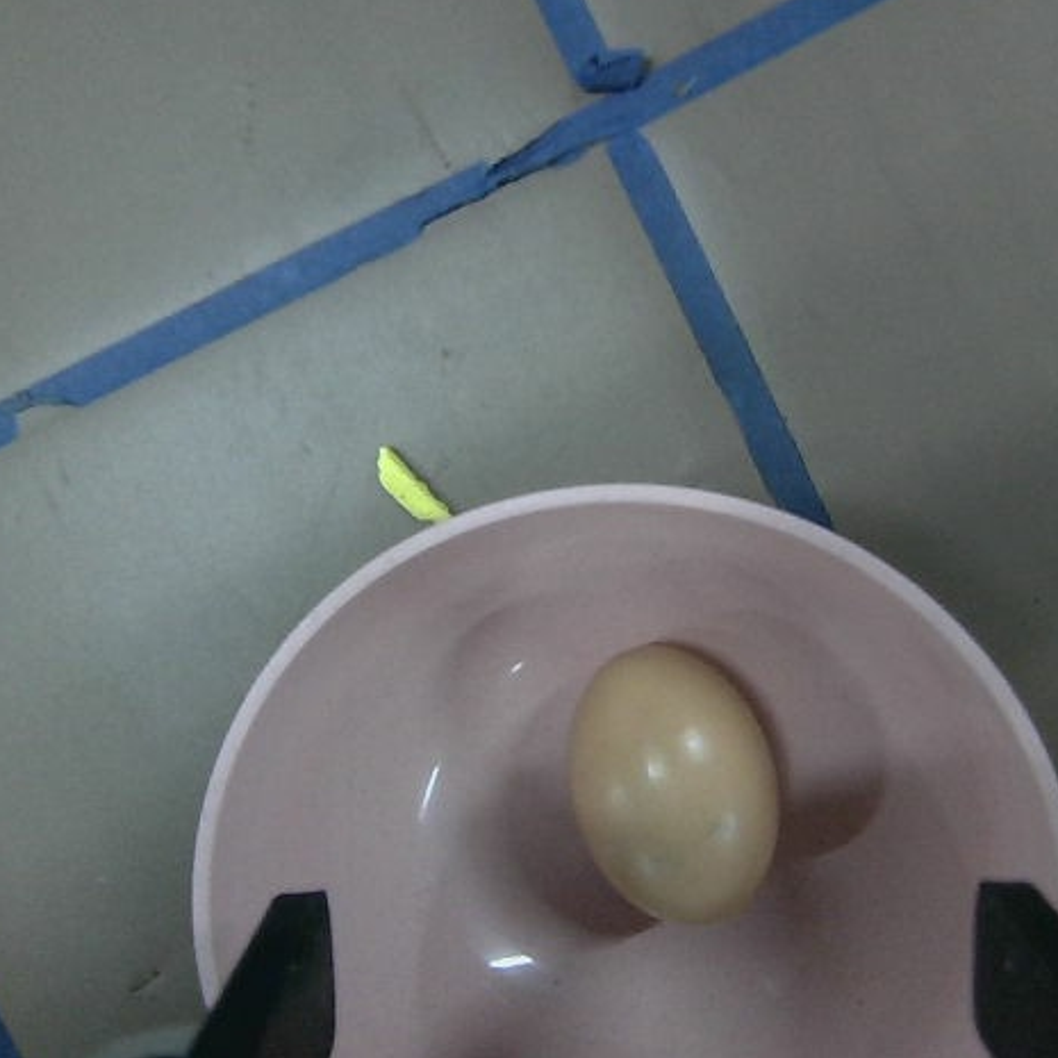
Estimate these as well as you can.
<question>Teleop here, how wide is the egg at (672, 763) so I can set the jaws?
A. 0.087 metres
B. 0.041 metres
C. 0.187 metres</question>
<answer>B. 0.041 metres</answer>
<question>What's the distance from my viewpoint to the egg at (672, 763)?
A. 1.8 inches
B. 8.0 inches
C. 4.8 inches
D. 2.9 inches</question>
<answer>B. 8.0 inches</answer>
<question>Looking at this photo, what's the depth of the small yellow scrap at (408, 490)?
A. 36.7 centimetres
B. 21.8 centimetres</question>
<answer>B. 21.8 centimetres</answer>
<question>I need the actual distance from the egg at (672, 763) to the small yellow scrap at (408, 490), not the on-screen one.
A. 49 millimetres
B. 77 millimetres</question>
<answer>B. 77 millimetres</answer>
